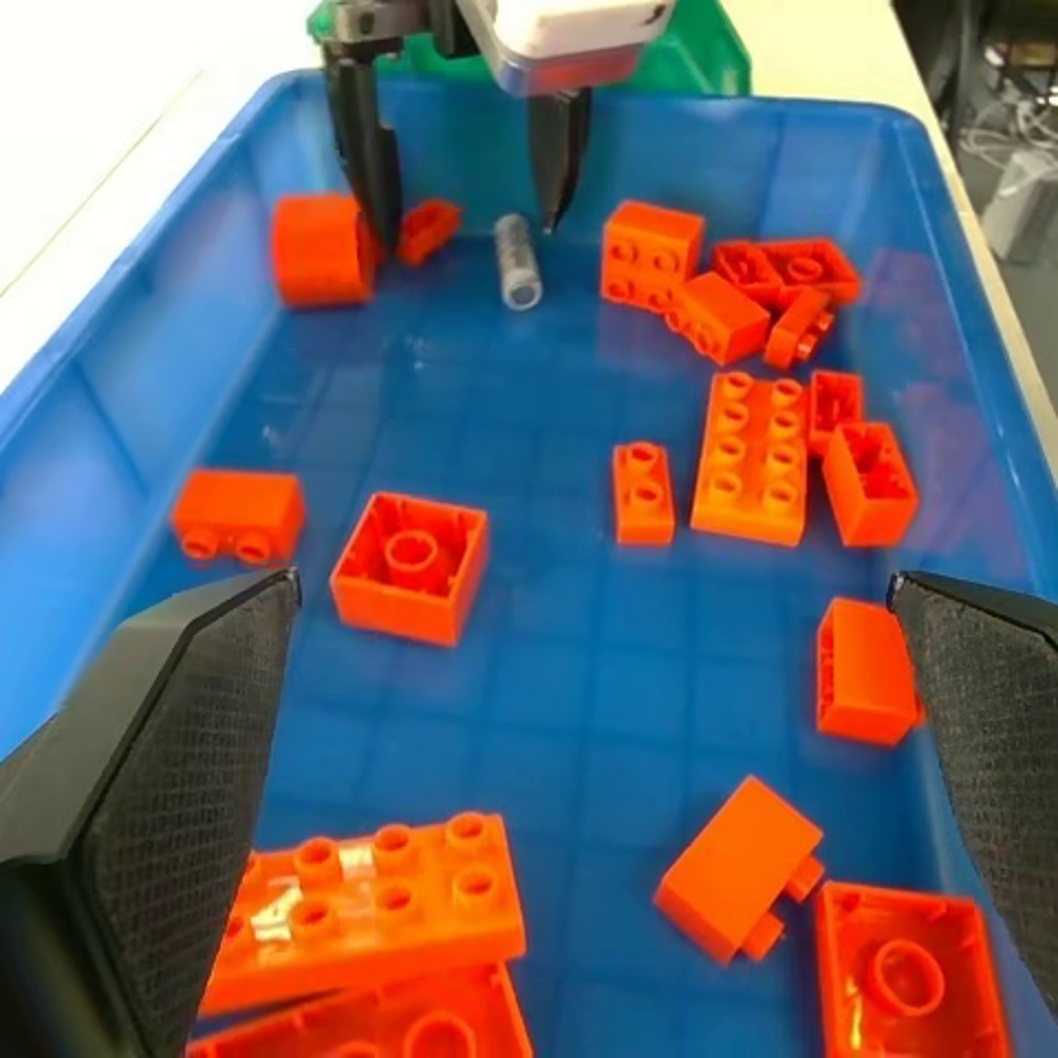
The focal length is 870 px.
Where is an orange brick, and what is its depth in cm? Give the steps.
Location: (406, 902)
Endpoints: (340, 842), (366, 986)
Apparent size = √((366 - 340)² + (986 - 842)²) = 146 px
True size ≈ 2.8 cm
Depth = focal length × true size / apparent size = 870 × 2.8 / 146 = 16.7 cm
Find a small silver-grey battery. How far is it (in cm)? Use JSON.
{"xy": [519, 265], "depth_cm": 31.0}
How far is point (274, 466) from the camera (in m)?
0.259
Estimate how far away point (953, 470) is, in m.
0.207
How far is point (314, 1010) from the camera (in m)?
0.153
